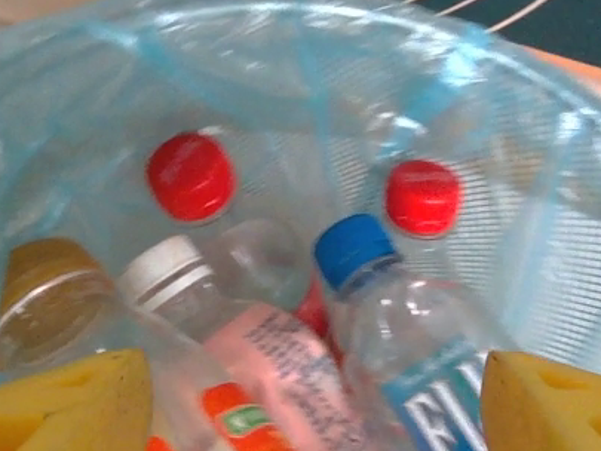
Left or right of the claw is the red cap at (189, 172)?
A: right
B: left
B: left

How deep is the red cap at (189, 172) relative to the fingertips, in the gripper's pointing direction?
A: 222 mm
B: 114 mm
B: 114 mm

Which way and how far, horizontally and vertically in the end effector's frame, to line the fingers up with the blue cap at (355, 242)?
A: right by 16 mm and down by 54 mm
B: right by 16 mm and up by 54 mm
A: right by 16 mm and down by 54 mm

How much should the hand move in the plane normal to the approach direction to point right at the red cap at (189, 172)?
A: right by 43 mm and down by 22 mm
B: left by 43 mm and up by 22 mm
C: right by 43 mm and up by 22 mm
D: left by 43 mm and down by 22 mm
D: left by 43 mm and down by 22 mm

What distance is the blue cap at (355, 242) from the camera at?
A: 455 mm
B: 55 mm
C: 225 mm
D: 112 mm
C: 225 mm

